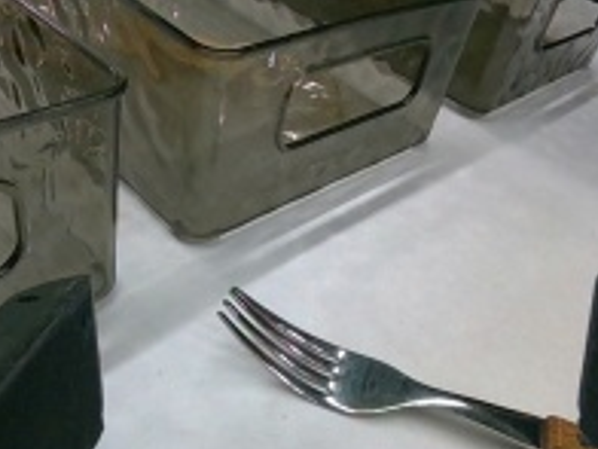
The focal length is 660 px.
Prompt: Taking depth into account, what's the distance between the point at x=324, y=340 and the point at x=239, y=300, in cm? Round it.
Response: 3 cm.

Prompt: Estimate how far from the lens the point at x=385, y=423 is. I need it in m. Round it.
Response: 0.20 m.

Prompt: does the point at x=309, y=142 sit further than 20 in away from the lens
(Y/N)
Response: N.

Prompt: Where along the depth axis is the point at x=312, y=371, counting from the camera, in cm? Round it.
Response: 20 cm.

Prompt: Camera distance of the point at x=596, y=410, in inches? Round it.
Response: 4 in.

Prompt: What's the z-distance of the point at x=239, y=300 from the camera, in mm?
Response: 215 mm.

